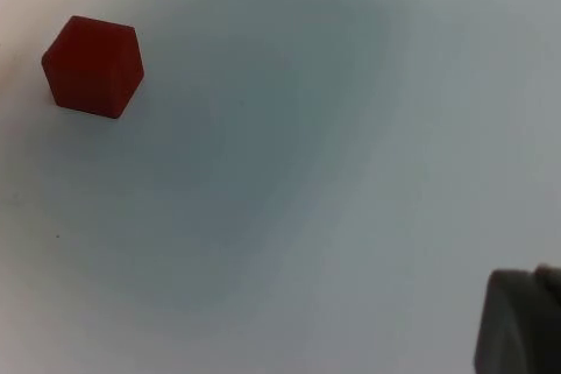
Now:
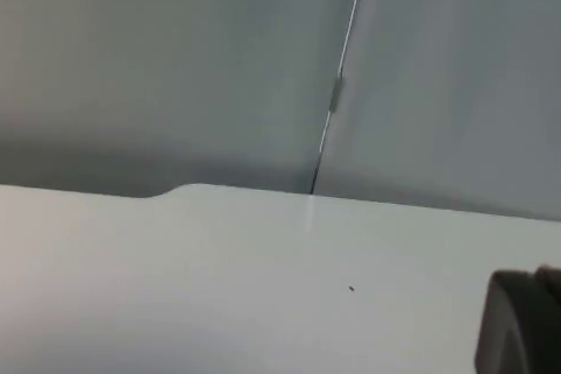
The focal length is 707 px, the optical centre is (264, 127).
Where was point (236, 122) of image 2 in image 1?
out of view
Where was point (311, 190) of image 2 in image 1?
out of view
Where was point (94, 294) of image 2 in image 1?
out of view
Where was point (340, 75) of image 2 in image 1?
out of view
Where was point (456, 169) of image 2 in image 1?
out of view
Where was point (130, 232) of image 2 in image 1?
out of view
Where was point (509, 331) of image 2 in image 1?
on the gripper
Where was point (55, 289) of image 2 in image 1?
out of view
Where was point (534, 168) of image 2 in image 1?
out of view
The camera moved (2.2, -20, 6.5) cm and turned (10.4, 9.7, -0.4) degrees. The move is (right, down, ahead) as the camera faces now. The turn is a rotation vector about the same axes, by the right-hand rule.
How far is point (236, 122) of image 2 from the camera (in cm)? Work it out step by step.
Match in image 1: out of view, so can't triangulate
Depth ≈ 70.6 cm
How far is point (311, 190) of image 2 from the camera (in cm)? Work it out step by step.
Match in image 1: out of view, so can't triangulate
Depth ≈ 75.6 cm
